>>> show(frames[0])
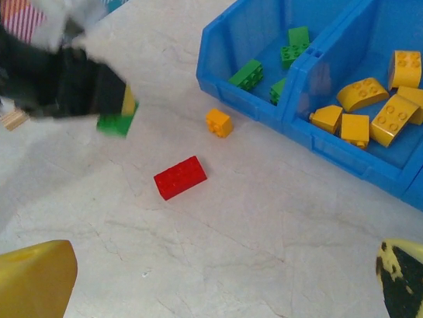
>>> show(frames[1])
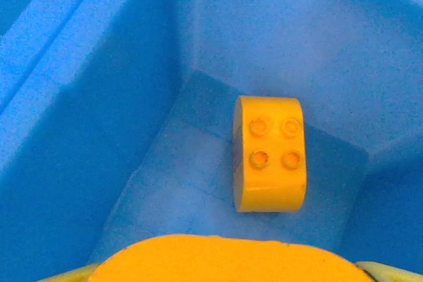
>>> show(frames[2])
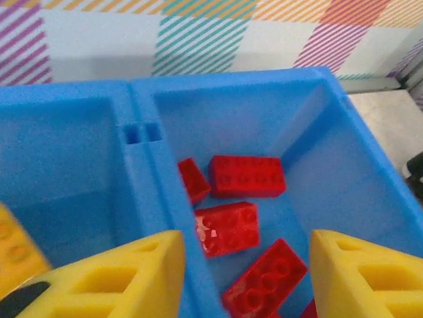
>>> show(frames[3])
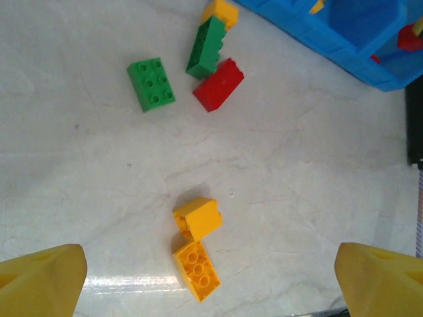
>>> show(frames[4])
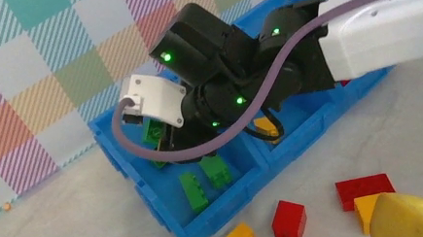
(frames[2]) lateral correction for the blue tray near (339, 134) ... 7.0 centimetres to the right.
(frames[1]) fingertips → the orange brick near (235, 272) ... 2.7 centimetres.
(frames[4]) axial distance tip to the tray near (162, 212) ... 27.4 centimetres.
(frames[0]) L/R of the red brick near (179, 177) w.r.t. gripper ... Left.
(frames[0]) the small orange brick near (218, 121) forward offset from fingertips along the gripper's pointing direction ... 32.5 centimetres.
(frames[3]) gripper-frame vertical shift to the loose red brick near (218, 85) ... 1.8 centimetres up.
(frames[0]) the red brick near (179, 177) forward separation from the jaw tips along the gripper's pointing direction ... 27.0 centimetres.
